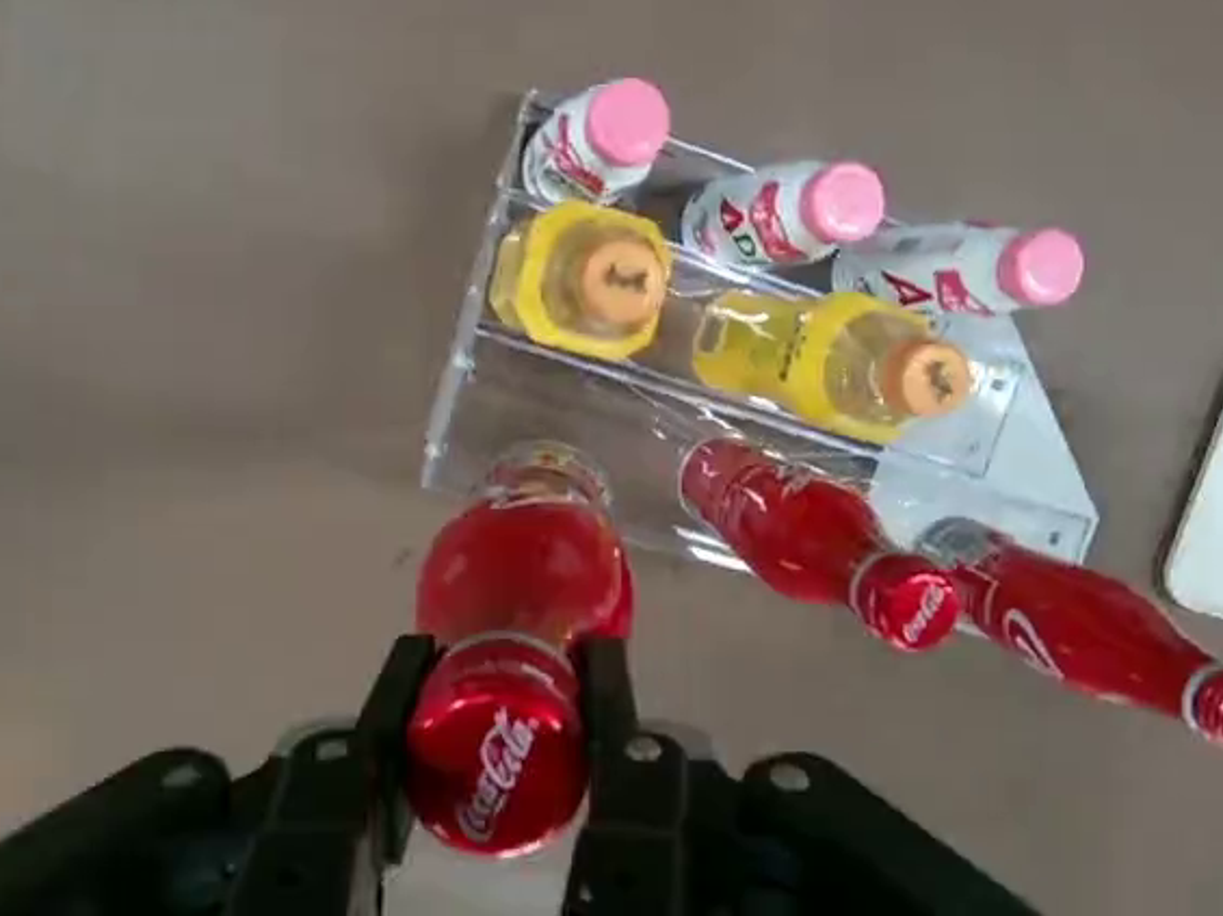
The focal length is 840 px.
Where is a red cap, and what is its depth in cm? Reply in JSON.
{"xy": [494, 741], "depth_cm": 12.2}
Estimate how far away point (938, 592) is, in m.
0.262
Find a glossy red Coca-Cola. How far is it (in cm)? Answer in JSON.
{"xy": [801, 527], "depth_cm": 31.4}
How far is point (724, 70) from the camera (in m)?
0.593
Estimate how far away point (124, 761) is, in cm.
60.4
